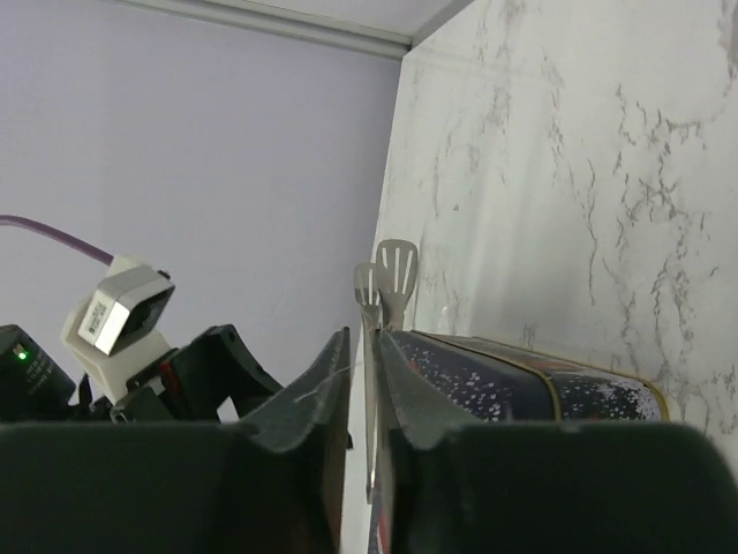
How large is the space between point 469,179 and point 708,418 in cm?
24.0

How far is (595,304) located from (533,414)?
7.7 cm

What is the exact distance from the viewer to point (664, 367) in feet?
0.542

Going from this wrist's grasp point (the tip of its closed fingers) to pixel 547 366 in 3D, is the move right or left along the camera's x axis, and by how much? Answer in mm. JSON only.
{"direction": "right", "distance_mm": 75}

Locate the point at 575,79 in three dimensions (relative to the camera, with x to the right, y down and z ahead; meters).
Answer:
(0.110, -0.104, 0.234)

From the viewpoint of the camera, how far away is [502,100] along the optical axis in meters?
0.312

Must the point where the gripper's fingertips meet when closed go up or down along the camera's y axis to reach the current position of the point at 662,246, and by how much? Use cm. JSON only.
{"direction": "up", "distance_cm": 3.3}

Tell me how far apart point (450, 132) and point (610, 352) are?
268 mm

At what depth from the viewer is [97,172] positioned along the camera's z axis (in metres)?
0.639

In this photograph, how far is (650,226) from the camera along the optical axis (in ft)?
0.583

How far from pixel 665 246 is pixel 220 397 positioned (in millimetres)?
275

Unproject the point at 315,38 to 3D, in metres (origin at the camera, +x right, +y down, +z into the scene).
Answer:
(-0.073, -0.338, 0.632)

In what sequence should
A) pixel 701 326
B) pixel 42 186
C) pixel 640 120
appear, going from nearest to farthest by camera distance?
pixel 701 326, pixel 640 120, pixel 42 186

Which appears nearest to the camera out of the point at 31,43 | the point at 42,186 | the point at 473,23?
the point at 473,23

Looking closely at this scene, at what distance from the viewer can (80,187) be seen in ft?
2.099

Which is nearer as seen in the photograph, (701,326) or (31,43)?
(701,326)

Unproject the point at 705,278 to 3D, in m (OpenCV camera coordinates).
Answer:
(0.116, 0.000, 0.153)

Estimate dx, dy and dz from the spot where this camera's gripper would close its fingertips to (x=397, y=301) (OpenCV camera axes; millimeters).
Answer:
(32, 3, 304)

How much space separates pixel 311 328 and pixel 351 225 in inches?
7.36

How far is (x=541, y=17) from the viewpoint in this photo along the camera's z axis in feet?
0.894

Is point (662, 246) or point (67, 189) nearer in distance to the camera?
point (662, 246)

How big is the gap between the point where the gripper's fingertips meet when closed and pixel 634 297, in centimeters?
11.7

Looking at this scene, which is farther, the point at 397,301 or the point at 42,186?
the point at 42,186

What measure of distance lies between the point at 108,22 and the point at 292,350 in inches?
21.27

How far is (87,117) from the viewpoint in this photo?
61.7 centimetres

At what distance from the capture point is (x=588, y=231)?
0.699 feet

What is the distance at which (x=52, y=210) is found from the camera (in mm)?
641
